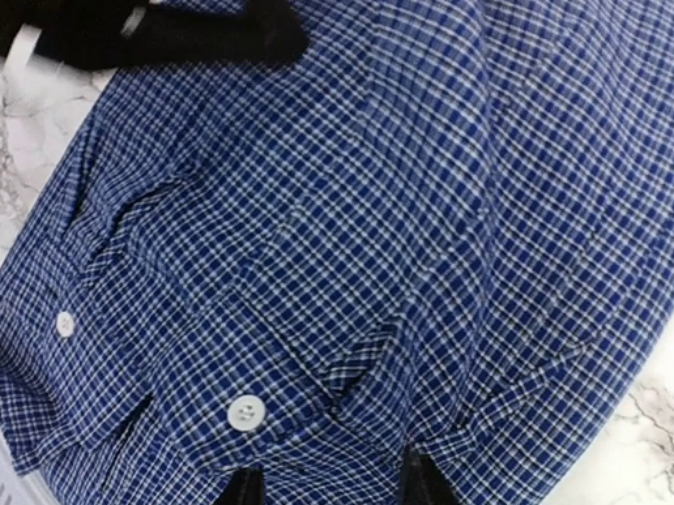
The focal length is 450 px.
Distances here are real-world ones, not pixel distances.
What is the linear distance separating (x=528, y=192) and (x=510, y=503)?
11.6 cm

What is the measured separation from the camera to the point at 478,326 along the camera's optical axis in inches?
6.00

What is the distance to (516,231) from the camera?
0.528 ft

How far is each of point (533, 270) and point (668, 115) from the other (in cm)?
10.0

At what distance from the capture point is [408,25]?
0.481 ft

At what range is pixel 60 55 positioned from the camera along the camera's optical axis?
0.093 m

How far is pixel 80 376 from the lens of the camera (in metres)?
0.184

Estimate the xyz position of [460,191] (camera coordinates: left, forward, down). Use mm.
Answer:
(-40, 142, -20)

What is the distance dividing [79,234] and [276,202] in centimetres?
10.8

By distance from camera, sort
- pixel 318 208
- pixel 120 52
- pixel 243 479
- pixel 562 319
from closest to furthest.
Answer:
pixel 243 479
pixel 120 52
pixel 562 319
pixel 318 208

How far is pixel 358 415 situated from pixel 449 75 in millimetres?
115

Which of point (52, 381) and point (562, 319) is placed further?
point (52, 381)

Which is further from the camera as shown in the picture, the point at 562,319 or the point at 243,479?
the point at 562,319

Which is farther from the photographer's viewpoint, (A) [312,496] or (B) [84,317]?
(B) [84,317]

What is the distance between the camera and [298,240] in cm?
17.5

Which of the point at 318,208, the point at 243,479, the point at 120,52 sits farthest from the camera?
the point at 318,208

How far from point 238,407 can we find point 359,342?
4.7 centimetres

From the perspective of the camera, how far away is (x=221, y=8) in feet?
0.661

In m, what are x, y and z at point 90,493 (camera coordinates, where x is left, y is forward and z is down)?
(0.132, 0.194, 0.131)

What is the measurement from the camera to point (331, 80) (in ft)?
0.594

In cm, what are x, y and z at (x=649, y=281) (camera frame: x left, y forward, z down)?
(-11.6, 13.9, 1.0)

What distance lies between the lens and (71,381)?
186 millimetres

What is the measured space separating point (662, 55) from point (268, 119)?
0.187 m
